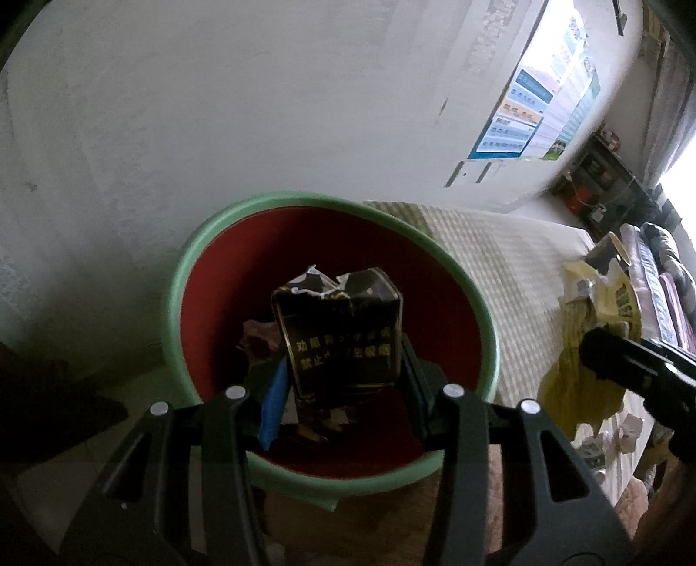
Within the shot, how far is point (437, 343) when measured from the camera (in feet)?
0.772

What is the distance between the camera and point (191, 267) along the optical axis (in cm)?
16.1

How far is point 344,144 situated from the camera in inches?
14.04

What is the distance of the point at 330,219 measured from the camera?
257 millimetres

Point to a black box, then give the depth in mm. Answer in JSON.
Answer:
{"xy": [341, 330], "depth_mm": 102}

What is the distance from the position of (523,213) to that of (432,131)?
4.241ft

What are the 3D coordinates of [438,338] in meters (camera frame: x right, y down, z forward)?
(0.087, 0.059, 0.236)

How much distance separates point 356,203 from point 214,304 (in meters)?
0.163

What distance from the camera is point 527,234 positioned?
349mm

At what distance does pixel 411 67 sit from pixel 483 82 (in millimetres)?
206

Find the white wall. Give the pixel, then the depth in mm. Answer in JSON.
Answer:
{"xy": [174, 109], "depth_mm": 185}

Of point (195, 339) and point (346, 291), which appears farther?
point (195, 339)

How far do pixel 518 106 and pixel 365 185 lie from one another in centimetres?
49.7

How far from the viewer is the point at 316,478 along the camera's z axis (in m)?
0.106

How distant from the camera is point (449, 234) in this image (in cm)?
29.1

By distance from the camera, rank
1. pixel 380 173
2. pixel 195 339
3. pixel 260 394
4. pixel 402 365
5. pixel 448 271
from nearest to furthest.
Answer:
pixel 260 394
pixel 402 365
pixel 195 339
pixel 448 271
pixel 380 173

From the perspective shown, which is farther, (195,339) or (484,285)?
(484,285)

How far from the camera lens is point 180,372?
11.9 centimetres

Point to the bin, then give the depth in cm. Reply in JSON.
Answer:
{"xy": [209, 244], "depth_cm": 17.9}

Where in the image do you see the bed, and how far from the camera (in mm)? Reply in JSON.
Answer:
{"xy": [500, 261], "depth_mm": 291}

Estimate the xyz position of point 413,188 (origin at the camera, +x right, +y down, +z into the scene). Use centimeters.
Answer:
(14.8, -19.1, 55.9)
